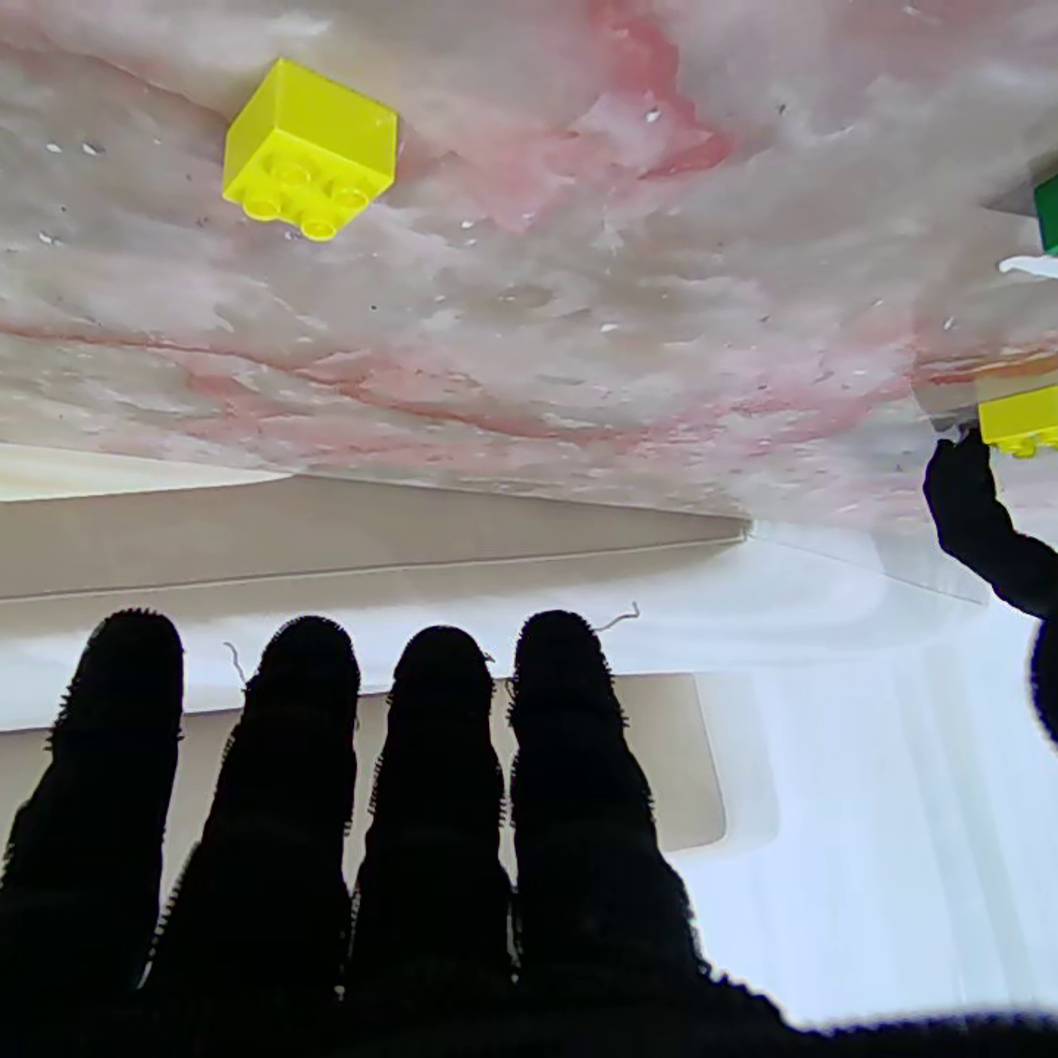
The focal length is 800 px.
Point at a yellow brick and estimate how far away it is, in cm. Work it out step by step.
Location: (309, 166)
Opposite edges: (233, 122), (382, 192)
Size in pixels = √((382 − 233)² + (192 − 122)²) = 165 px
True size ≈ 4.0 cm
Depth = focal length × true size ÷ size in pixels = 800 × 4.0 ÷ 165 = 19.4 cm
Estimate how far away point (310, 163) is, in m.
0.188
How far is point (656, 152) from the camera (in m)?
0.210
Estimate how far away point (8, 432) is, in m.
0.464
